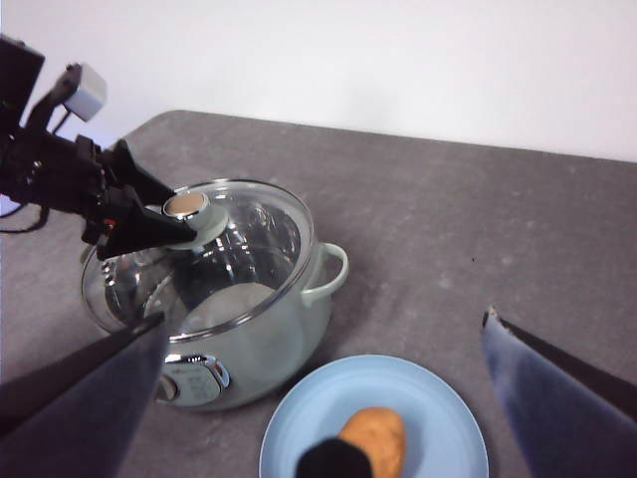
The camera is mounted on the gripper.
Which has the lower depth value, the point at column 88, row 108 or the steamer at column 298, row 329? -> The point at column 88, row 108.
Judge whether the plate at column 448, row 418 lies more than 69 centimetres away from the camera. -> No.
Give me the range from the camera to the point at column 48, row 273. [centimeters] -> 68.2 centimetres.
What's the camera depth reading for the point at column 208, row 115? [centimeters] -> 104.6 centimetres.
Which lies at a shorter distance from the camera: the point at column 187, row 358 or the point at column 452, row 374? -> The point at column 187, row 358.
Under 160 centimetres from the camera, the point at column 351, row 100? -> Yes.
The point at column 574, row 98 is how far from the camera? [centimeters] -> 68.4 centimetres.
